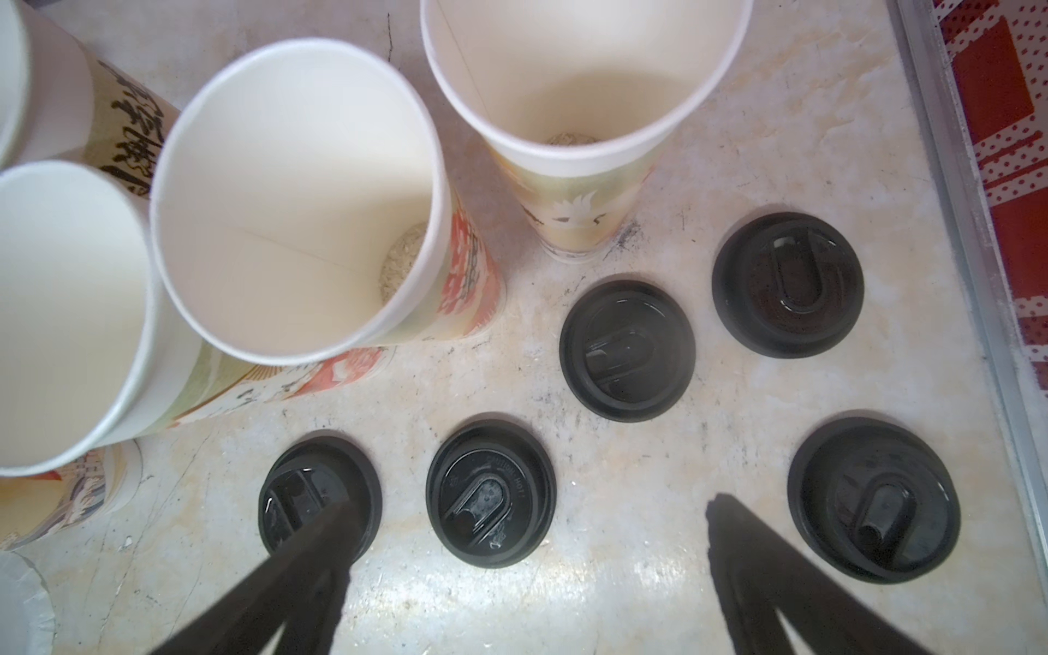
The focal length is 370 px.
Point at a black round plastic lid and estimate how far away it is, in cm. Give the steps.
Location: (489, 483)
Edge pixels: (426, 493), (555, 493)
Size in the image = 555 - 426 = 129 px
Real size ≈ 8.5 cm
Distance = focal length × real size / size in the image = 370 × 8.5 / 129 = 24.4 cm
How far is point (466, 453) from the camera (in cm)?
24.4
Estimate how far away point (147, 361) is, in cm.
10.6
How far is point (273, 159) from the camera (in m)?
0.134
